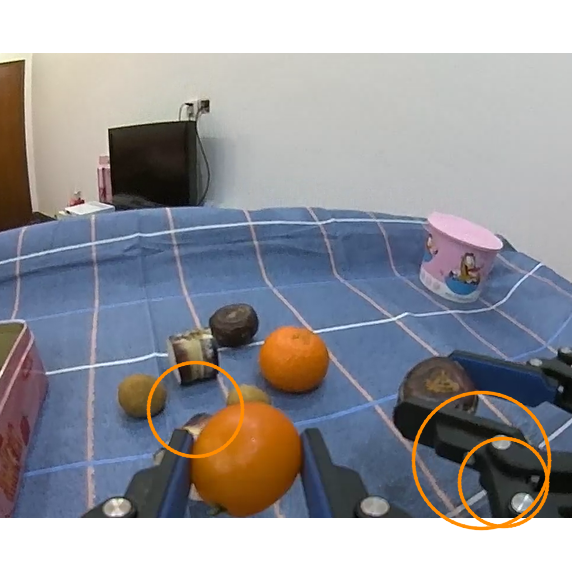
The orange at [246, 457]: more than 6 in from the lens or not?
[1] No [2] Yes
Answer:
[1] No
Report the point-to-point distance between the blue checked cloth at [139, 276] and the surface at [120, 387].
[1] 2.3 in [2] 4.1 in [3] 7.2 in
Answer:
[3] 7.2 in
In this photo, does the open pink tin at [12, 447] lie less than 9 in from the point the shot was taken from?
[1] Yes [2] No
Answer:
[1] Yes
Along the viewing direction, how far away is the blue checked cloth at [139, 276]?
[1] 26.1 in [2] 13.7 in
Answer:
[2] 13.7 in
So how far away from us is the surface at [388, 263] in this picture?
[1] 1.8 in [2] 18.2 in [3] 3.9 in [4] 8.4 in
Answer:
[2] 18.2 in
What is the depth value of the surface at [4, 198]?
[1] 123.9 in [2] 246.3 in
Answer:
[1] 123.9 in
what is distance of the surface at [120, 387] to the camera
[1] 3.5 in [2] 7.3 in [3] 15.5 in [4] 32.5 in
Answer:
[2] 7.3 in
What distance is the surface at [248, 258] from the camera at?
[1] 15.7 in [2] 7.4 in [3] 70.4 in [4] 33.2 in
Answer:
[1] 15.7 in
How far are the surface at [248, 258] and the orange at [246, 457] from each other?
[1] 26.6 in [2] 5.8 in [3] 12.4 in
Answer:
[3] 12.4 in
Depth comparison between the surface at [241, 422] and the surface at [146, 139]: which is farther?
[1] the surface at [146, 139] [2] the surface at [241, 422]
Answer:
[1] the surface at [146, 139]
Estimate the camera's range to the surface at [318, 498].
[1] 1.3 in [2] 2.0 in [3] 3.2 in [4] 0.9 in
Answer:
[3] 3.2 in
